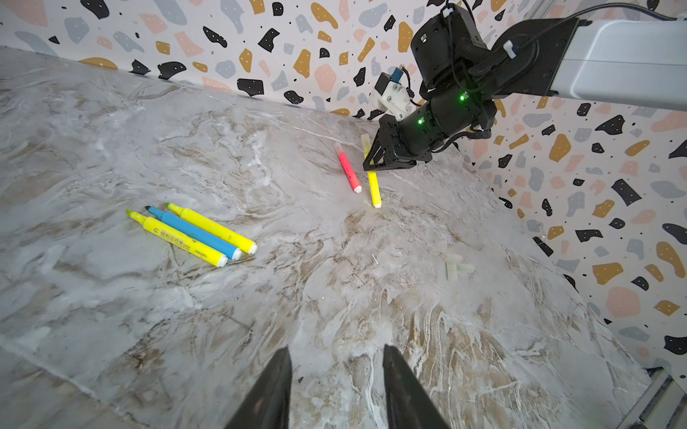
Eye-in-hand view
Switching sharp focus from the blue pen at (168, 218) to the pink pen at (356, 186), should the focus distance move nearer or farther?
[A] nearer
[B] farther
B

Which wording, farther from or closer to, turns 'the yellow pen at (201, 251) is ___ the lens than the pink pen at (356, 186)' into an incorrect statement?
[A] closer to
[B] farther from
B

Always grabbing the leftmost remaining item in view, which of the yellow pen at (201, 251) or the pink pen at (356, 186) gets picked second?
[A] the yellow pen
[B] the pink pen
B

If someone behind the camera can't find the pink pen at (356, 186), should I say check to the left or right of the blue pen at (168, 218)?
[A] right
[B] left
A

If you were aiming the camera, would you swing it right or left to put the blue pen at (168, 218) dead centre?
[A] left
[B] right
A

